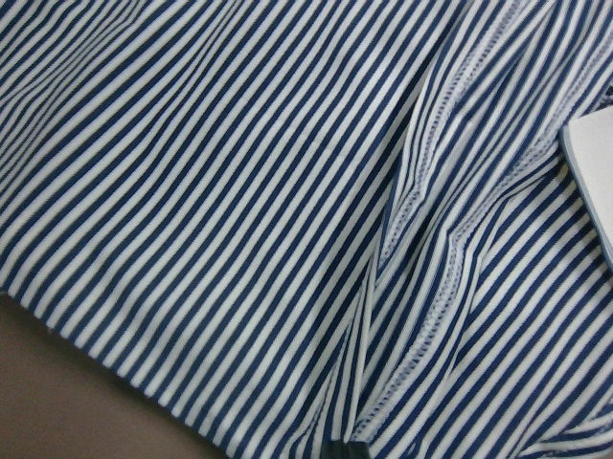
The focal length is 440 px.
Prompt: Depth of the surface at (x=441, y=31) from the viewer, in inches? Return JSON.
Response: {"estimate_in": 8.2}

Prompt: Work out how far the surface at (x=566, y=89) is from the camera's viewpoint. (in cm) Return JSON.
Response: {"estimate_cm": 19.4}

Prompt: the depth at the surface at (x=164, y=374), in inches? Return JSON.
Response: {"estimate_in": 6.9}

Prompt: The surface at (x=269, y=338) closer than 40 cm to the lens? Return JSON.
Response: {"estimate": true}

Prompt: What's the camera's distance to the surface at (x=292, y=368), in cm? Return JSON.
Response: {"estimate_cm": 17.6}

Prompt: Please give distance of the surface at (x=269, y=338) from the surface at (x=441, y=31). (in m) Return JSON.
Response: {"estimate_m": 0.160}

